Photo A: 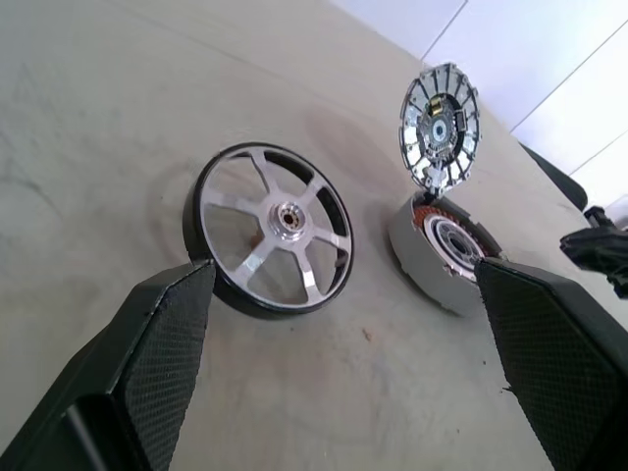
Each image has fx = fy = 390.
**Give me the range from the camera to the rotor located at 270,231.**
16.9 centimetres

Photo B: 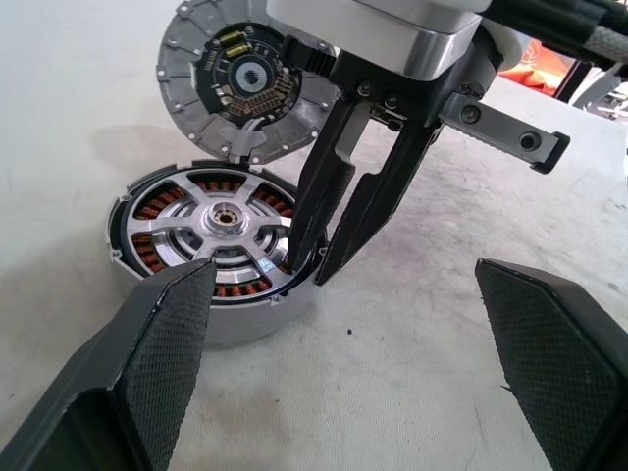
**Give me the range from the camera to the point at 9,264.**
18.8 centimetres

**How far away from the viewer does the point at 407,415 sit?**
18.0 centimetres

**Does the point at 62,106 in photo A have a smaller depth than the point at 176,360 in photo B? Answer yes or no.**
no

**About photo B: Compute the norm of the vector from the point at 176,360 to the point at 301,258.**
9.3 centimetres

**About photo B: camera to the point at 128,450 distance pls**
6.1 centimetres

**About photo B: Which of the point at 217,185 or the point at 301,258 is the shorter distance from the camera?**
the point at 301,258

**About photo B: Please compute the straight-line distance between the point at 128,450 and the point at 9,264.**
17.8 centimetres

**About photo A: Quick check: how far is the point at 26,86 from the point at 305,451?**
20.5 centimetres

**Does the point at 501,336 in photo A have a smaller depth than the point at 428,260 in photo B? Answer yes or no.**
yes

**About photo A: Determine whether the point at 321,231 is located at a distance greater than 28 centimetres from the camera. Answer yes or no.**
no

